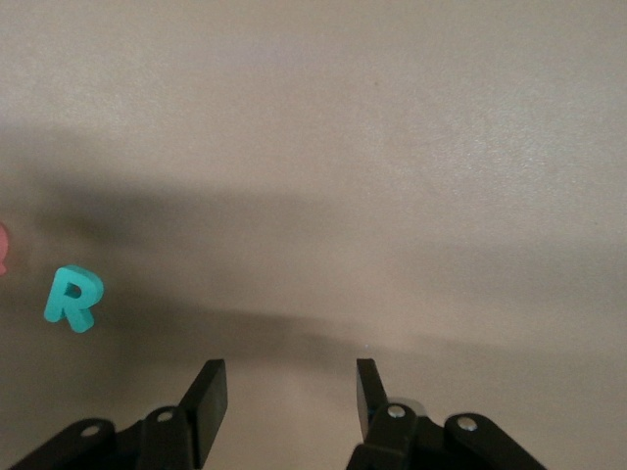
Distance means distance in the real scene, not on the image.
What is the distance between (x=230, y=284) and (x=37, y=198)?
118mm

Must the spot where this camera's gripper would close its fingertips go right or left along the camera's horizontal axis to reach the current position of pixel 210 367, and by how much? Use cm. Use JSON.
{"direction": "left", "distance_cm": 3.0}

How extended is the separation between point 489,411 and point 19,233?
0.290 meters

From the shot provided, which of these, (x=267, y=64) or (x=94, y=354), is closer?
(x=267, y=64)

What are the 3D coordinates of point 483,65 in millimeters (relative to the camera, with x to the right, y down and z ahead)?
(86, -88, 192)

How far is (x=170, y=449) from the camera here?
92mm

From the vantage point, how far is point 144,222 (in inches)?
8.27

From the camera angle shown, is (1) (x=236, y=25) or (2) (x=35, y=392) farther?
(2) (x=35, y=392)

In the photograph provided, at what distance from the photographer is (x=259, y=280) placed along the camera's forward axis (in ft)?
0.698

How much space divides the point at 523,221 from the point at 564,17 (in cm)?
10.4

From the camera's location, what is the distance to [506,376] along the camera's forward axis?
0.217 m

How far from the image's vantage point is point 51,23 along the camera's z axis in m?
0.196

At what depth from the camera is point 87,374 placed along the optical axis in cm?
22.6

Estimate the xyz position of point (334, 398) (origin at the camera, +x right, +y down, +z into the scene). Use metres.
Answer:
(0.011, 0.095, 0.222)

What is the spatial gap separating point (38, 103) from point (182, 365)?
0.165 m

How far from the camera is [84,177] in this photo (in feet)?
0.681

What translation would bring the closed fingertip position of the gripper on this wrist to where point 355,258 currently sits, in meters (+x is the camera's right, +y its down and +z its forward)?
(0.032, -0.047, 0.045)

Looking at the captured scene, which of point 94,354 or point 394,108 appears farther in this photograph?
point 94,354

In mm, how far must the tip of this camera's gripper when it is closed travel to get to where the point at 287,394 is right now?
68

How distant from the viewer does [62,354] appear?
0.224m

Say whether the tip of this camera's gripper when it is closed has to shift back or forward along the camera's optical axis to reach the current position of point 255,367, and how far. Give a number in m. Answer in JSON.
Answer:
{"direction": "forward", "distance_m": 0.057}

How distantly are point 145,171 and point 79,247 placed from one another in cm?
5.9

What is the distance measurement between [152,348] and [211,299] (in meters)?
0.047

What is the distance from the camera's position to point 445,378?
0.715 ft

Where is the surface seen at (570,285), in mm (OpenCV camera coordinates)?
(141, 27, 208)
